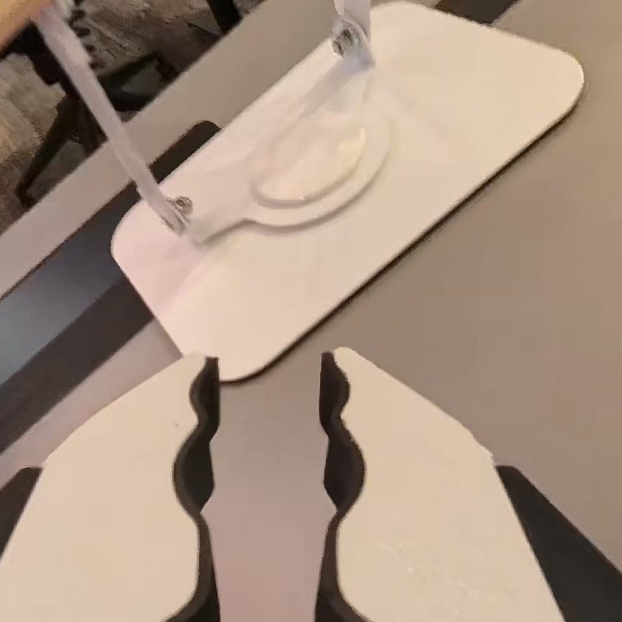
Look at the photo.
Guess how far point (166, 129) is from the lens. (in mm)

424 millimetres

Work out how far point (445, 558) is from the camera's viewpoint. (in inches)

2.9 inches

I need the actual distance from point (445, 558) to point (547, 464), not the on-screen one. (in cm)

14.3 centimetres

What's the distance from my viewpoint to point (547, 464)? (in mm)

202 millimetres

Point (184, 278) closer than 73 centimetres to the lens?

yes

